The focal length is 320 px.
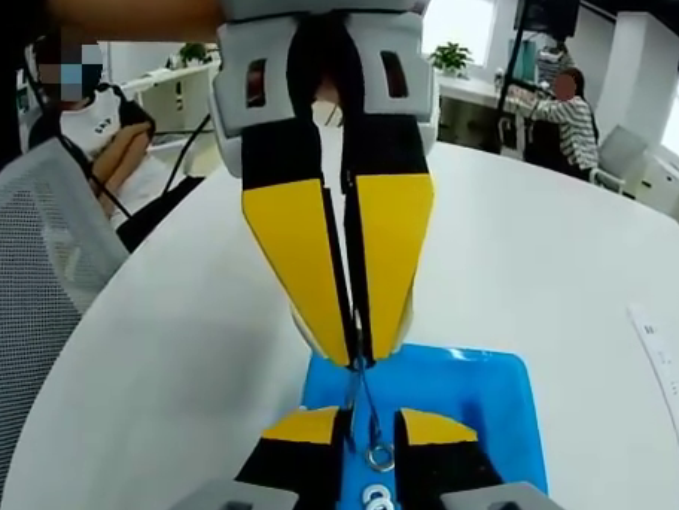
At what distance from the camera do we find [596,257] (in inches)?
13.10

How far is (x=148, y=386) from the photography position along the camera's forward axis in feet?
0.59

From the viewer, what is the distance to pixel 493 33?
289.7 centimetres

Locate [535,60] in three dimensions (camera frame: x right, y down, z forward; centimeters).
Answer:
(99.3, -105.6, 119.1)

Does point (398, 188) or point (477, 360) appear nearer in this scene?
point (398, 188)

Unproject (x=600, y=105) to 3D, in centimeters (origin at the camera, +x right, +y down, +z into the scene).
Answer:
(315.7, -194.7, 256.6)

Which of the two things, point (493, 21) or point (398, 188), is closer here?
point (398, 188)

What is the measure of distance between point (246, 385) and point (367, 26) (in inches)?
8.35

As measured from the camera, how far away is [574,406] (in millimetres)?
173

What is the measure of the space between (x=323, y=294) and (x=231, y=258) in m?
0.24

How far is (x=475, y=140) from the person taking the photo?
241.2cm

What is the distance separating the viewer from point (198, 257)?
29.3 cm

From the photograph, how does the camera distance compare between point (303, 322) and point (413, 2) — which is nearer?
point (303, 322)

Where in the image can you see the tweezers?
[374,421]

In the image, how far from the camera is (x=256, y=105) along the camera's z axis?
0.09m

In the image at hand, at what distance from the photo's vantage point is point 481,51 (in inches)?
121.19

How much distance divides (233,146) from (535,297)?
300 mm

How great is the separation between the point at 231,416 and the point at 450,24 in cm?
436.2
